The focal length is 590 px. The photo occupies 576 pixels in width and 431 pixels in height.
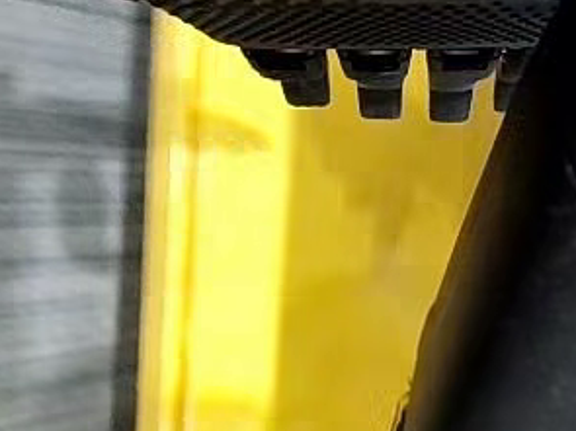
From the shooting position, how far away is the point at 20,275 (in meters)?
0.638

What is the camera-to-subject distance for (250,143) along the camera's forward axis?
1.666ft

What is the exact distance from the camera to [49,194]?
2.104ft

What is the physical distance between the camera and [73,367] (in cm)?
67.9

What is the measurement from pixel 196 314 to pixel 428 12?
448 millimetres

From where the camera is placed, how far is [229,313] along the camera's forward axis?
520 millimetres

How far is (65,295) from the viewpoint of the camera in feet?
2.175

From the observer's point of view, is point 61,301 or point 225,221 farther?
point 61,301

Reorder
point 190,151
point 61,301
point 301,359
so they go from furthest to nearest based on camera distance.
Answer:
point 61,301
point 301,359
point 190,151

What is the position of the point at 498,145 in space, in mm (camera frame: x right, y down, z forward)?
(29, -10, 79)

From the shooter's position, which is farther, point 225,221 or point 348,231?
point 348,231

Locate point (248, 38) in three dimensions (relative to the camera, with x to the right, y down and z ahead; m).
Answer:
(-0.006, -0.029, 0.099)

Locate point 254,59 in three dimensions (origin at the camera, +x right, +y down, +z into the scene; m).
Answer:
(-0.007, -0.036, 0.139)

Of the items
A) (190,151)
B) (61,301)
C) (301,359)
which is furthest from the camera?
(61,301)

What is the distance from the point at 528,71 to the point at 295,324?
1.640 feet

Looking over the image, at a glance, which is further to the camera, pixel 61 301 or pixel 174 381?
pixel 61 301

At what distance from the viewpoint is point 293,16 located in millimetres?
87

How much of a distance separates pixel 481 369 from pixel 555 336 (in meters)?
0.014

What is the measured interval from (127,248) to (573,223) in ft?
2.142

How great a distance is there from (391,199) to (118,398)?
361mm

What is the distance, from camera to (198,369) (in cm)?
51.2

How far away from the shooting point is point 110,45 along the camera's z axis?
2.121 ft

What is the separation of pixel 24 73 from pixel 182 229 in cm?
24.6
